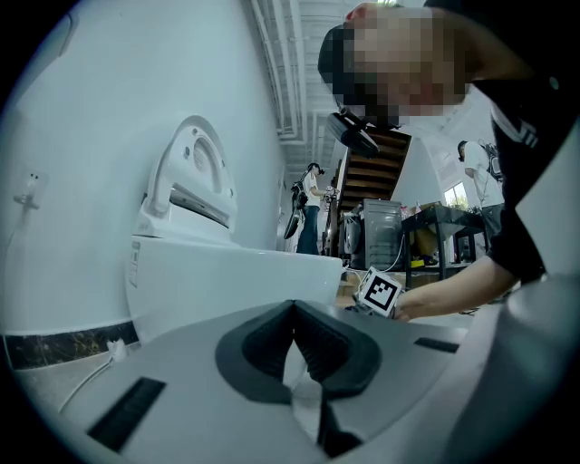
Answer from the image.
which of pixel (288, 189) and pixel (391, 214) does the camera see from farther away Pixel (288, 189)
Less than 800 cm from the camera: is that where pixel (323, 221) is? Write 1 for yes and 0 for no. 1
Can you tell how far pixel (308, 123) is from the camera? ~195 cm
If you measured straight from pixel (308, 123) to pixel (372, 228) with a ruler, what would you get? ~200 cm
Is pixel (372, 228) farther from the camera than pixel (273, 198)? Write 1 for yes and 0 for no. 0
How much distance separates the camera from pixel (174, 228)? ~26 cm
